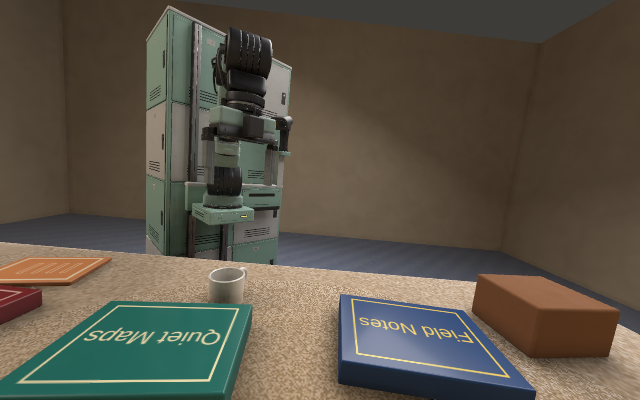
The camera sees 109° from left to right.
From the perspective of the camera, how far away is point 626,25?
9.543ft

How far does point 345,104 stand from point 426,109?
4.815ft

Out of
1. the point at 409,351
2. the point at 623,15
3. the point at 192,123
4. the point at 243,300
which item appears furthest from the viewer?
the point at 623,15

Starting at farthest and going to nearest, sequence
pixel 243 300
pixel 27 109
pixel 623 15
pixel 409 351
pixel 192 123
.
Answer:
pixel 27 109 → pixel 623 15 → pixel 192 123 → pixel 243 300 → pixel 409 351

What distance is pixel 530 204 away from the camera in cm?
396.7

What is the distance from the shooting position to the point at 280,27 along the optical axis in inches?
155.34

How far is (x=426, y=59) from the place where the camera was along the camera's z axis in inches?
159.61

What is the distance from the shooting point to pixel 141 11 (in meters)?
3.875

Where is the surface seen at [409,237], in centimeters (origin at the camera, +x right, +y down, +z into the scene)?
(172.6, 72.3, 444.6)

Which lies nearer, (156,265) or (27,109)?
(156,265)

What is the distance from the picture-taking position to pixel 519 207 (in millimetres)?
4172

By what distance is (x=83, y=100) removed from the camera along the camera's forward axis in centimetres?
403.0

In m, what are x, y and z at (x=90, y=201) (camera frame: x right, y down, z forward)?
(-4.227, 0.028, 4.246)

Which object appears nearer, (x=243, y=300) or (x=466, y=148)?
(x=243, y=300)

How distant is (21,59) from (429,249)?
7.069 meters

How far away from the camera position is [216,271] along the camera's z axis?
0.457 meters

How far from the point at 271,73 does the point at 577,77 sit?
480.6 centimetres

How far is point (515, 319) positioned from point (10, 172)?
18.936 ft

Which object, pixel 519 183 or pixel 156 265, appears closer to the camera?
pixel 156 265

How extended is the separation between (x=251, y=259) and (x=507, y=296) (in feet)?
3.481

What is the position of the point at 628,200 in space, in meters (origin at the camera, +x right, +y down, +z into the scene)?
(3.666, 0.006, 2.740)

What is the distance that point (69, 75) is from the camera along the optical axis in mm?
3976

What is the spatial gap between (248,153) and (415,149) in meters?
3.841
